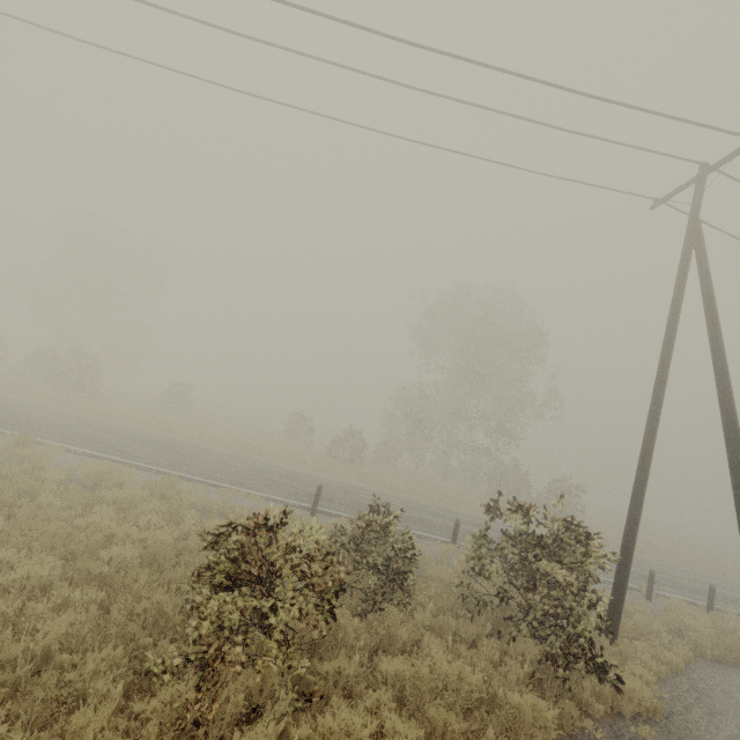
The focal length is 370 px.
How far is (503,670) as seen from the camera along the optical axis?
6215 millimetres

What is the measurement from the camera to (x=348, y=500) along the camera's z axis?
15.4 metres

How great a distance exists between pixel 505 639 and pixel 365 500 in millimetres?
9536

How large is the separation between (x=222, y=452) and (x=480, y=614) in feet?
48.2

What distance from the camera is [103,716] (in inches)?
135

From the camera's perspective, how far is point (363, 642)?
564cm

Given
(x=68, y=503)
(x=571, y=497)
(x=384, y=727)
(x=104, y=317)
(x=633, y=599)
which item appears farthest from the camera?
(x=104, y=317)

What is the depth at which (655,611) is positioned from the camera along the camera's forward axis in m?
12.4

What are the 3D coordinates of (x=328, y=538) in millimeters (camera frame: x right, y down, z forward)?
(-876, 3591, 7898)

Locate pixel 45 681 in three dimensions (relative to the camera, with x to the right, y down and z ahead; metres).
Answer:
(-3.15, 3.02, 3.59)

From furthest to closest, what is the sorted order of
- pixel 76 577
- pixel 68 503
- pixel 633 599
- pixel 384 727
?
1. pixel 633 599
2. pixel 68 503
3. pixel 76 577
4. pixel 384 727

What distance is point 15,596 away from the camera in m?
4.96

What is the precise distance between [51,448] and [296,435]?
68.7 ft

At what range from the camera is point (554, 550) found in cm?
723

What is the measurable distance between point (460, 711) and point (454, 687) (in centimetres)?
37

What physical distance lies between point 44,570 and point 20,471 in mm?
5589

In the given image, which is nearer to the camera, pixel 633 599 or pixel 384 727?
pixel 384 727

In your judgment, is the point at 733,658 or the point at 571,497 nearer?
the point at 733,658

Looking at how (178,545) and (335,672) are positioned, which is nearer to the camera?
(335,672)
